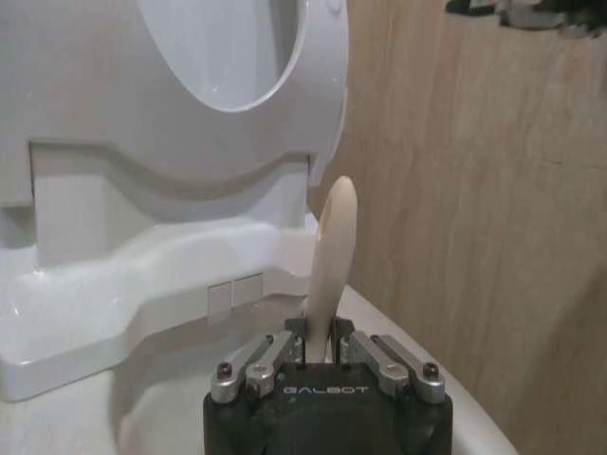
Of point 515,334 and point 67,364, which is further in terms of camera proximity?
point 515,334

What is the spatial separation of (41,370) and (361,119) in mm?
736

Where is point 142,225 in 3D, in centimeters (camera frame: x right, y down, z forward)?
(-17.6, -0.5, 33.1)

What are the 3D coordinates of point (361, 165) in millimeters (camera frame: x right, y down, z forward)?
(147, -130, 809)

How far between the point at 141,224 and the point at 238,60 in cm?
20.1

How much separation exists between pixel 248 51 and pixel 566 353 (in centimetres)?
63.6

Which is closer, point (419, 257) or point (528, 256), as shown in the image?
point (528, 256)

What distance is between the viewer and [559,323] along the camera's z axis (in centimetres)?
52.8

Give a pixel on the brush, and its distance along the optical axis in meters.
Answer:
[329, 254], 0.172 meters

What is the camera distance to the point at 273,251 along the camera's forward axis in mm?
430

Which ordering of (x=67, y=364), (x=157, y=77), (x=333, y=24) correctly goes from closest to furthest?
1. (x=67, y=364)
2. (x=157, y=77)
3. (x=333, y=24)

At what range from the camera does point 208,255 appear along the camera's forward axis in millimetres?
369

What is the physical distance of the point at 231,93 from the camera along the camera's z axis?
402 mm

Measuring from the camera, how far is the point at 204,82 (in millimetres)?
382

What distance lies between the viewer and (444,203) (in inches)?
26.00

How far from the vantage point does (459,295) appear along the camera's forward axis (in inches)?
25.46

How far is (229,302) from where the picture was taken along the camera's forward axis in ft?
1.229

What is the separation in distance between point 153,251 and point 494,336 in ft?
2.031
